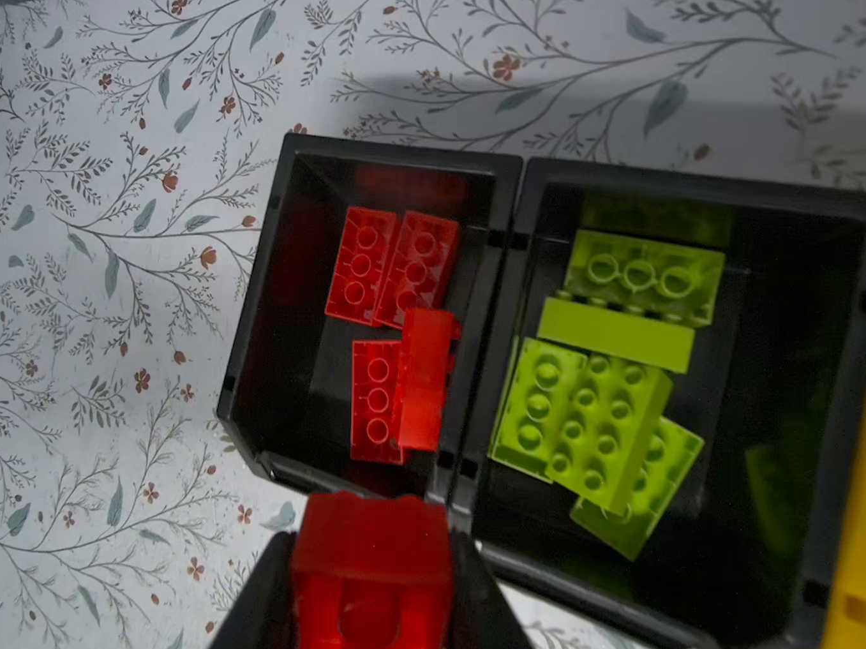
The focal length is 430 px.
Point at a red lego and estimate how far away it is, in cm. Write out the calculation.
Pixel: (373, 601)
Edge pixels: (293, 597), (453, 597)
Size in the image = 453 − 293 = 160 px
Real size ≈ 2.8 cm
Distance = focal length × real size / size in the image = 430 × 2.8 / 160 = 7.5 cm
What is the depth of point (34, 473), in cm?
35.6
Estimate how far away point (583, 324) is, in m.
0.205
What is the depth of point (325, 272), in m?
0.265
